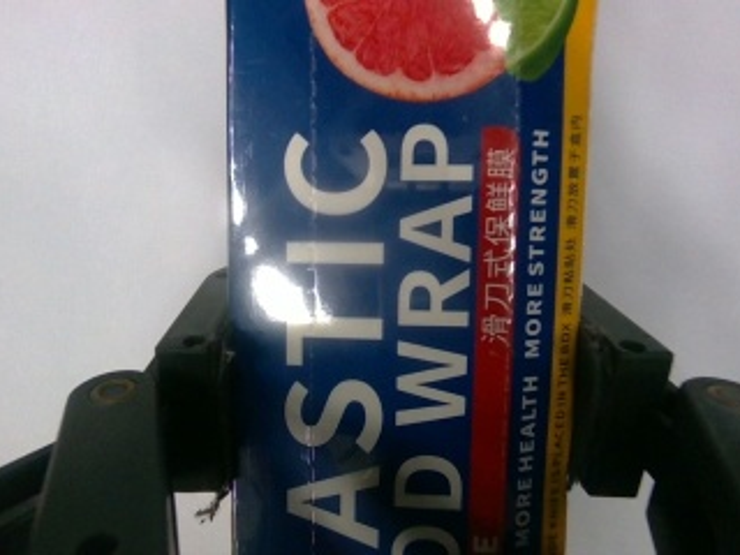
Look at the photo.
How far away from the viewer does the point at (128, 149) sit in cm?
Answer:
about 14.7 centimetres
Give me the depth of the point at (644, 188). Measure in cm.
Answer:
about 16.1 centimetres
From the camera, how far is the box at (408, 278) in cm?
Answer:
about 6.6 centimetres
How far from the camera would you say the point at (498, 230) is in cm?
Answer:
about 6.6 centimetres
